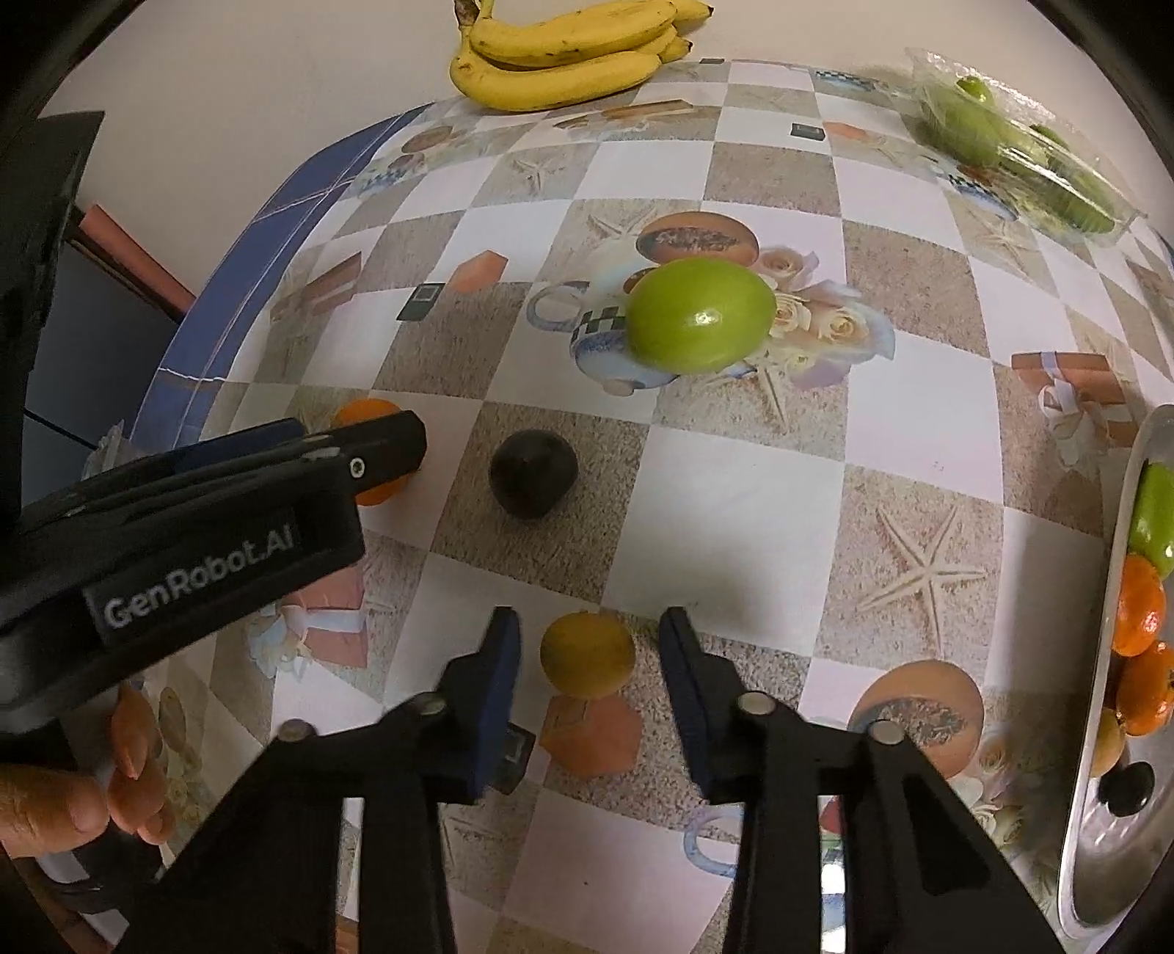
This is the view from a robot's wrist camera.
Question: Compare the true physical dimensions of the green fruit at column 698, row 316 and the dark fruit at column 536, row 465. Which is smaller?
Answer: The dark fruit.

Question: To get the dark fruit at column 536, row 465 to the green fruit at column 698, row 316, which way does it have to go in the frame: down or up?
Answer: Up.

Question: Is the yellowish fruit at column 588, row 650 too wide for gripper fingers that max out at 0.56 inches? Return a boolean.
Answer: True

